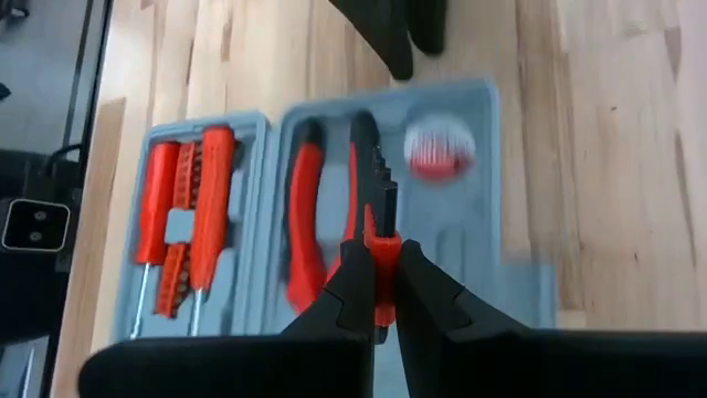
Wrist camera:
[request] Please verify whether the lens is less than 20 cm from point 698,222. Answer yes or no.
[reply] yes
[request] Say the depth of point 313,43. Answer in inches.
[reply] about 9.7 in
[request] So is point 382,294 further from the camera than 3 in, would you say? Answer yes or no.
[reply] yes
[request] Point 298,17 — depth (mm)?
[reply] about 257 mm
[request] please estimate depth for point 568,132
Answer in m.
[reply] about 0.165 m
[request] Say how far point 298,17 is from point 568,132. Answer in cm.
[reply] about 19.3 cm
